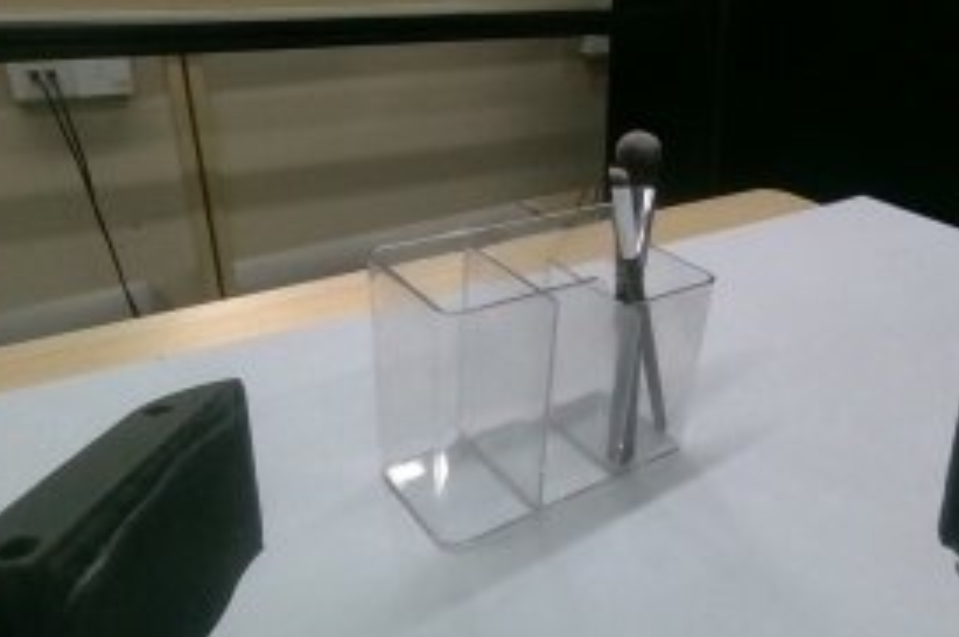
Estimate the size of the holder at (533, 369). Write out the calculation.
Real span ≈ 13.1 cm
Edge pixels: (378, 402), (698, 344)
Span in pixels = √((698 - 378)² + (402 - 344)²) = 325 px
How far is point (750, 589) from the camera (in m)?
0.28
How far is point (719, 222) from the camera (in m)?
0.67
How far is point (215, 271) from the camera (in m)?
1.49
